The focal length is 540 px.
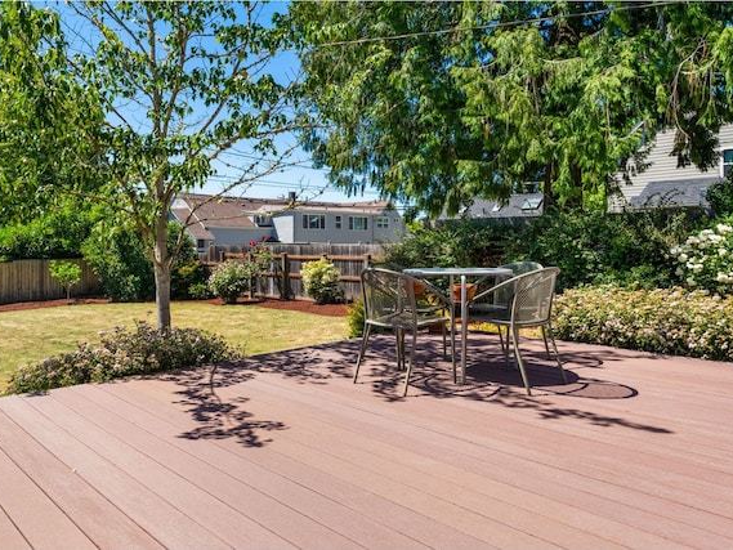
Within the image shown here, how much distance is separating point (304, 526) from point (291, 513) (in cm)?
11

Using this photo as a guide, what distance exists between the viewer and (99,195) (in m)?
4.48

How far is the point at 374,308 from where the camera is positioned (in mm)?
4179

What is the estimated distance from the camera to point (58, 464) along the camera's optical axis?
254 cm

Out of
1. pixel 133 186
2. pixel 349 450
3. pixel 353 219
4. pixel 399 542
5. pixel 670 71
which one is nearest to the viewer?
pixel 399 542

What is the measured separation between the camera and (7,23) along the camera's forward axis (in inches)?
138

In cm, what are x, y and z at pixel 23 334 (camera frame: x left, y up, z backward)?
(520, -90, -803)

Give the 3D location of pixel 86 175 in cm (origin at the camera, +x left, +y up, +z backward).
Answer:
(230, 82, -436)

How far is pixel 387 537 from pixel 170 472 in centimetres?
112

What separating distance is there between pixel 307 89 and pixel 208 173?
62.5 inches

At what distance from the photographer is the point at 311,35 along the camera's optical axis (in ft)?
15.7

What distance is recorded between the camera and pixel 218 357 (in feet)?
16.2

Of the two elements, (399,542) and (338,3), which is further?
(338,3)

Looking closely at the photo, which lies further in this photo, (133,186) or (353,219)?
(353,219)

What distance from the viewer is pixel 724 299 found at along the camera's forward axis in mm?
6179

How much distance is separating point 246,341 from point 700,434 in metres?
5.62

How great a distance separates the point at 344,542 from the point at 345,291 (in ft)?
33.2

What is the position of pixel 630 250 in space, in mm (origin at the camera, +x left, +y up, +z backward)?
(-3497, 325, -7224)

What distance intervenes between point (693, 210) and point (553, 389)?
506cm

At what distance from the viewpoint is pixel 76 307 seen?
11.7 m

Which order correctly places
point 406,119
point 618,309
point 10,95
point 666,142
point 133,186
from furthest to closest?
point 666,142 > point 406,119 > point 618,309 > point 133,186 > point 10,95

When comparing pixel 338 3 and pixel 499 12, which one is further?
pixel 338 3

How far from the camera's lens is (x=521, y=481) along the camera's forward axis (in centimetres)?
235
